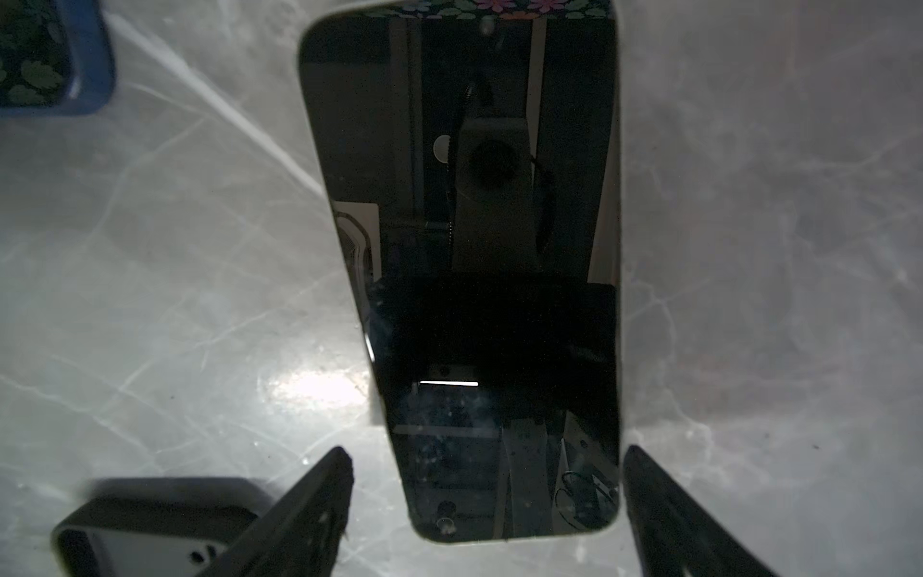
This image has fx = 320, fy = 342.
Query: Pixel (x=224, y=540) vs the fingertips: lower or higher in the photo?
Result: lower
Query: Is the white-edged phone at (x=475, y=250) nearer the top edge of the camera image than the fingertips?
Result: yes
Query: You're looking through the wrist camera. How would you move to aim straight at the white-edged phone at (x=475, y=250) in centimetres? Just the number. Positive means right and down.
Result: [+0.0, -5.4]
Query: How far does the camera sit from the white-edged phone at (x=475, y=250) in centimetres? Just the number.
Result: 8.8
